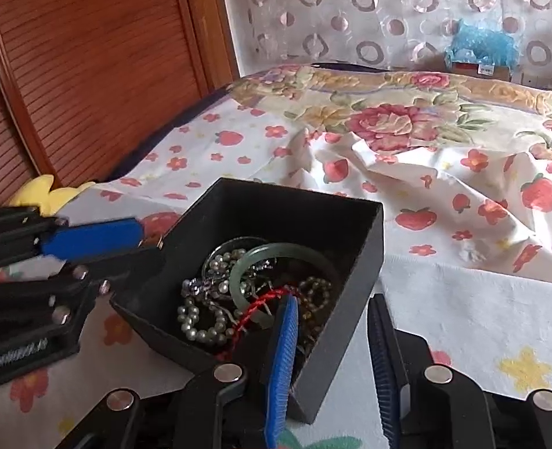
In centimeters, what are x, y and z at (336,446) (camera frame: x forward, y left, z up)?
(16.0, -2.7, -11.7)

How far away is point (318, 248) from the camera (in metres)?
0.250

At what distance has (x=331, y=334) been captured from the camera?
0.164 metres

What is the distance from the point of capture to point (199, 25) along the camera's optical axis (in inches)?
45.61

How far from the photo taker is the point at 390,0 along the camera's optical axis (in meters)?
1.535

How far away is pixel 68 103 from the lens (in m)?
0.816

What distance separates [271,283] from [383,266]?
80mm

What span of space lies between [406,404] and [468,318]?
0.154 metres

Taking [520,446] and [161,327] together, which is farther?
[161,327]

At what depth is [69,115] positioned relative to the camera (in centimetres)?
82.7

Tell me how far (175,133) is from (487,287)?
926 mm

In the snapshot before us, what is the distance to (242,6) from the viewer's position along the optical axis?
1922 millimetres

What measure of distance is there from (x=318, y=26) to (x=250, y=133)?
1243 millimetres

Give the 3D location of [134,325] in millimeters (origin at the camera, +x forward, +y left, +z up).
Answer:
(200, 87, -60)

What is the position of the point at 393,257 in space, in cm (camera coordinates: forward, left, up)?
(24.7, -8.4, -2.4)

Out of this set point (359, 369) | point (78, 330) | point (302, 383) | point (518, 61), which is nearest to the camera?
point (78, 330)

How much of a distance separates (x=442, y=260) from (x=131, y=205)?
44.4 centimetres

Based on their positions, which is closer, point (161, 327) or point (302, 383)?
point (302, 383)

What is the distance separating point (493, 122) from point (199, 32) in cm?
104.9

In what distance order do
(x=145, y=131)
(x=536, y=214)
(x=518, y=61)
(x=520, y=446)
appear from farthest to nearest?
(x=518, y=61) > (x=145, y=131) > (x=536, y=214) > (x=520, y=446)

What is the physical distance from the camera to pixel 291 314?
0.106 metres

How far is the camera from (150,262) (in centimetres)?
17.9
